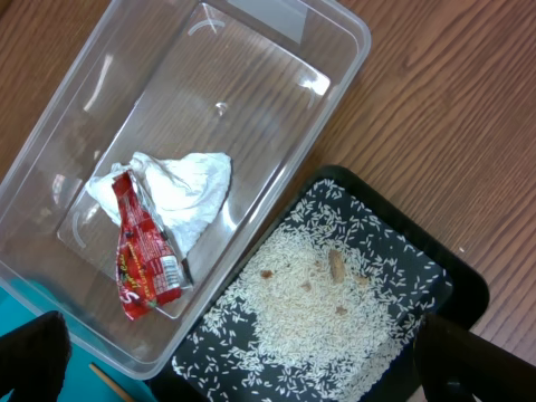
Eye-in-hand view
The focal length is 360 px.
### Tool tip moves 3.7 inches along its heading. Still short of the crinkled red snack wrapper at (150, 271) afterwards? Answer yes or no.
Yes.

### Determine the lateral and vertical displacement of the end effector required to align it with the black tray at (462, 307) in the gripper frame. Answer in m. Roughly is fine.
0.20 meters to the right; 0.15 meters down.

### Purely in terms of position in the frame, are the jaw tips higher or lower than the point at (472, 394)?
Higher.

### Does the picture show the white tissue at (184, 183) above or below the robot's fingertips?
Above.

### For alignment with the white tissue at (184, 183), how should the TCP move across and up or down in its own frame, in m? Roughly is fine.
0.05 meters to the left; 0.06 meters down.

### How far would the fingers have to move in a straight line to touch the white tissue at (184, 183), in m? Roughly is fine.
0.26 meters.

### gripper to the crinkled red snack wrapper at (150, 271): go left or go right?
Left.

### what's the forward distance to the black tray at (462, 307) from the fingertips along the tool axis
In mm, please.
183 millimeters.

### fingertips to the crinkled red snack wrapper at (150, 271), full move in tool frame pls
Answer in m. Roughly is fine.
0.09 meters to the left; 0.13 meters down; 0.21 meters forward.

